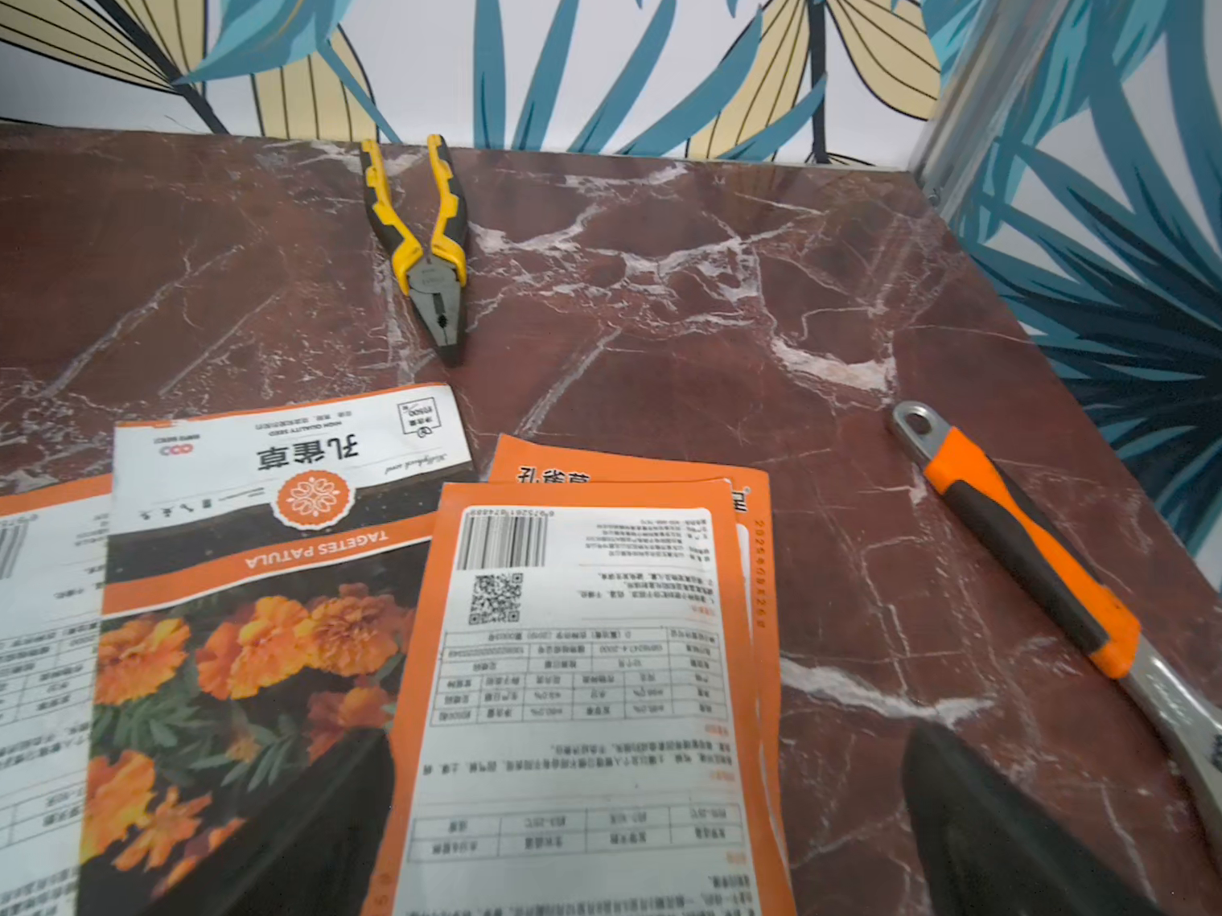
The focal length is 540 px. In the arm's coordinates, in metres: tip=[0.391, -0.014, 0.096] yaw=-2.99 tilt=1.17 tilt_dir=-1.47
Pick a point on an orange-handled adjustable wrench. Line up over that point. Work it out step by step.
Orange-handled adjustable wrench: at (1058, 586)
Spot straight below the gripper: (618, 822)
Offset right in the picture ≈ 0.163 m
Offset up in the picture ≈ 0.072 m
Picture right, in the arm's axes = (cos(yaw), sin(yaw)) = (cos(-2.99), sin(-2.99)) = (-0.989, -0.151)
Picture up, in the arm's axes = (-sin(yaw), cos(yaw)) = (0.151, -0.989)
Move = offset right × picture right + offset up × picture up = 0.163 × (-0.989, -0.151) + 0.072 × (0.151, -0.989) = (-0.150, -0.096) m
Goal = tip + move = (0.391, -0.014) + (-0.150, -0.096) = (0.241, -0.110) m
Distance to move = √((-0.150)² + (-0.096)²) = 0.178 m
Lined up to begin with (within 0.02 m)? 0.178 ≥ 0.02, so no
